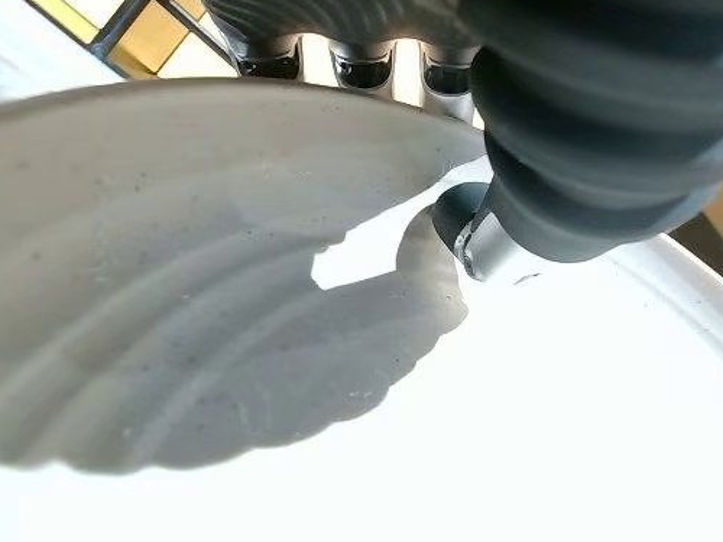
[request] From the camera, how far is point (73,363)? Reply in plain English.
[reply] The z-distance from the camera to point (73,363) is 2.8 in.
[request] Please identify which of point (6,164) and point (295,266) is nearest the camera. Reply in plain English.
[reply] Looking at point (6,164) and point (295,266), what sits nearer the lens is point (6,164).
[request] How far away does point (208,512) sit from the point where this was shot? Reply in plain English.
[reply] In this image, the depth of point (208,512) is roughly 2.8 in.
[request] Where along the depth axis is point (261,304), counting from the camera? Reply in plain English.
[reply] The camera's distance to point (261,304) comes out to 3.4 in.
[request] From the camera, how far is point (411,192)? Reply in plain English.
[reply] Looking through the camera, point (411,192) is about 4.0 in away.
